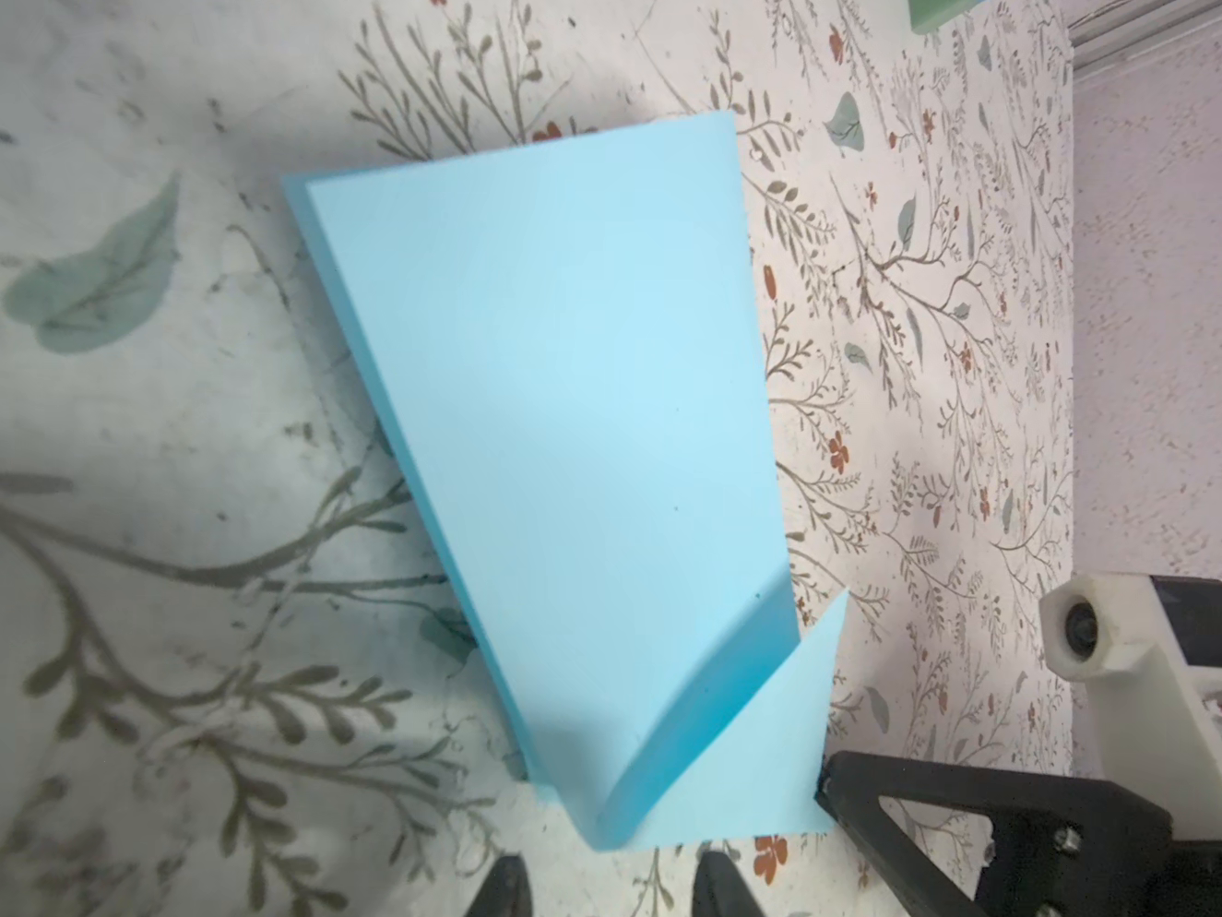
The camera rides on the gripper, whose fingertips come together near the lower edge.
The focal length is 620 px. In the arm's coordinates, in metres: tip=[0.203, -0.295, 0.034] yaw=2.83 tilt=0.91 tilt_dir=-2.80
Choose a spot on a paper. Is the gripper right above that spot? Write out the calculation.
Paper: pixel (538, 279)
Spot straight below the gripper: (492, 833)
Error right in the image: about -0.010 m (measured in the arm's xy plane; from this camera angle, the point appears right of the landing spot)
Error up in the image: about 0.087 m
Image right, in the arm's axes = (cos(yaw), sin(yaw)) = (cos(2.83), sin(2.83)) = (-0.952, 0.307)
Image up, in the arm's axes = (-sin(yaw), cos(yaw)) = (-0.307, -0.952)
Move = error right * image right + error up * image up = -0.010 * (-0.952, 0.307) + 0.087 * (-0.307, -0.952) = (-0.017, -0.086) m
Goal = tip + move = (0.203, -0.295) + (-0.017, -0.086) = (0.186, -0.381) m
Length of the move = sqrt((-0.017)^2 + (-0.086)^2) = 0.088 m
Lined up (within 0.02 m)? 0.088 >= 0.02, so no
